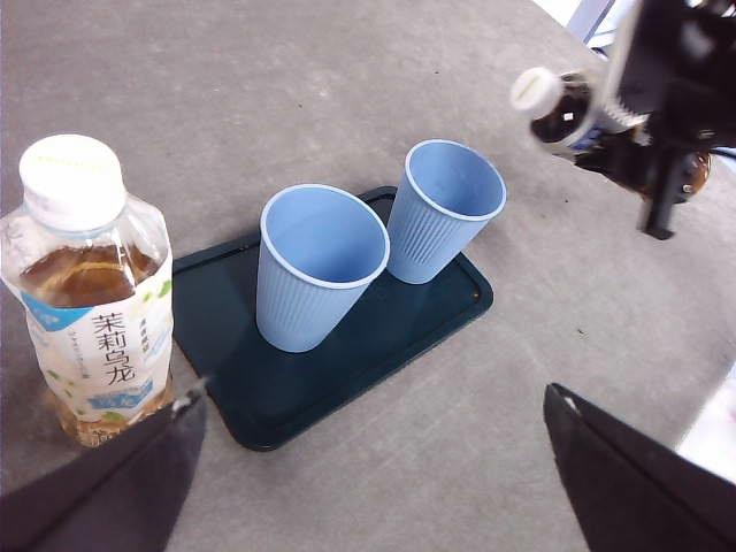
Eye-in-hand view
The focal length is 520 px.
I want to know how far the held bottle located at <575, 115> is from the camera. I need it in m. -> 0.380
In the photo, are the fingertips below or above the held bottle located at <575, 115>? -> below
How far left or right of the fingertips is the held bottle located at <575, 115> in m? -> 0.143 to the right
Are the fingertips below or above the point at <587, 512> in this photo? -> above
